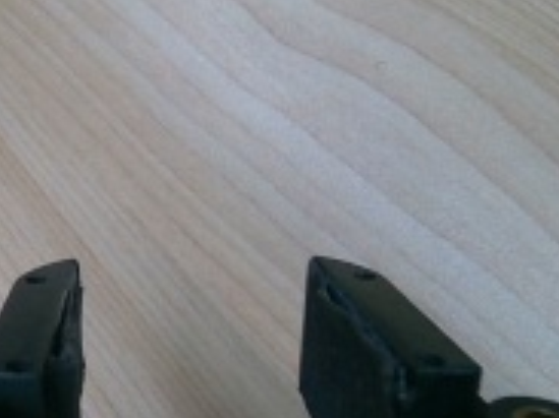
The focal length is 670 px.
Operator: how far is it the spot at 206,35 to the spot at 306,114
Measure in m. Format: JSON
Robot: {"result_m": 0.034}
Operator: camera to the spot at 206,35 distance pls
Measure in m. Format: JSON
Robot: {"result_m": 0.174}
Operator: Quick one: depth of the spot at 465,99 in m? Format: JSON
Robot: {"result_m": 0.169}
Operator: Depth estimate for the spot at 224,74, please. Measure in m. Format: JSON
Robot: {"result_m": 0.170}
Operator: Estimate, in the real 3D scene, the distance from the spot at 4,83 to the spot at 361,340. Measure in m. Format: JSON
Robot: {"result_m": 0.128}
Operator: In this picture, how far from the camera is the spot at 306,114 in m? Format: JSON
Robot: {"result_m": 0.166}
Operator: From where the camera sits, does the spot at 361,340 lie nearer than the spot at 4,83? Format: JSON
Robot: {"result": true}
Operator: How far does the spot at 50,410 lie from the point of view of this shot in m? Format: JSON
Robot: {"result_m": 0.070}
